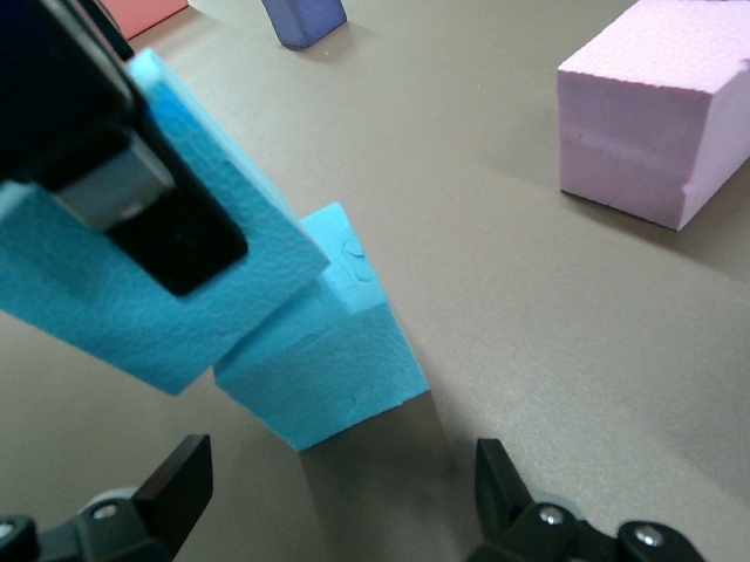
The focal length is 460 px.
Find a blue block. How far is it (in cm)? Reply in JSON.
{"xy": [302, 22], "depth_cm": 46.4}
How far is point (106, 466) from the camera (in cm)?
21.2
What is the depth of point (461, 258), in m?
0.223
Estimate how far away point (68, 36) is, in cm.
6.7
